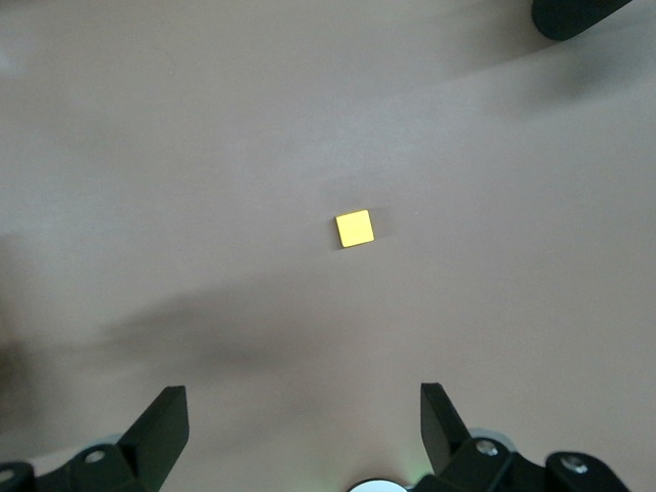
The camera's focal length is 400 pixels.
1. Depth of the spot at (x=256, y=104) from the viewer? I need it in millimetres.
637
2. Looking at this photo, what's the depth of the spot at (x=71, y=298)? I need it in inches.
26.3
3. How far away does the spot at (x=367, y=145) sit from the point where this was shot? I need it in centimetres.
65.1
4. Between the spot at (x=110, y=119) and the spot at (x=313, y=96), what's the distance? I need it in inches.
12.9
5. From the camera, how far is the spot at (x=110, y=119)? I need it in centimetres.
63.3
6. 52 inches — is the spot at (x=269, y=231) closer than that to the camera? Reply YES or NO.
YES
